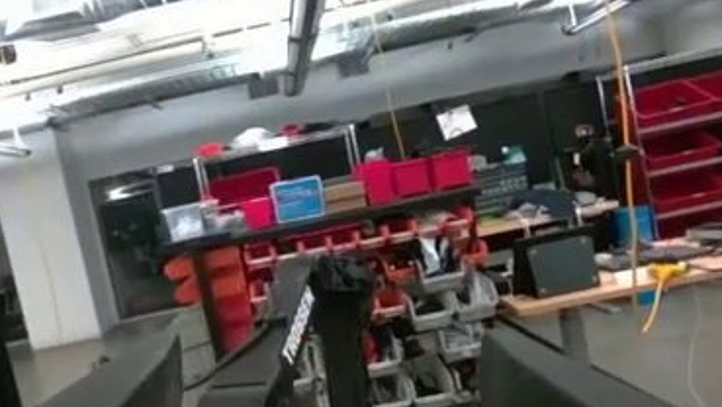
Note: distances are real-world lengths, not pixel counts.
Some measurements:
Estimate the distance that separates the spot at (396,333) and the spot at (717,180). Write numbers in words. Three hundred fifty-nine centimetres
How far off is the spot at (717,180) from whoever took this picture? Write numbers in words. Four hundred ninety-seven centimetres
When you look at this photo, can you tell me which of the two, the spot at (544,196) or the spot at (396,333), is positioned farther away from the camera that took it? The spot at (544,196)
So which is further, the spot at (687,361) or the spot at (190,353)? The spot at (687,361)
The spot at (237,245) is how far from the spot at (190,353)? Write numbers in words. Sixty-six centimetres
Looking at this photo, what's the depth of the spot at (443,77)? Write numbers in words. Five hundred forty-three centimetres
Checking: how far is the spot at (544,196) from the spot at (687,361)? Write numbers in words. One hundred sixty-seven centimetres
Give the depth of the spot at (237,245) relative to the camera. Write numbers in words. Two hundred forty-five centimetres
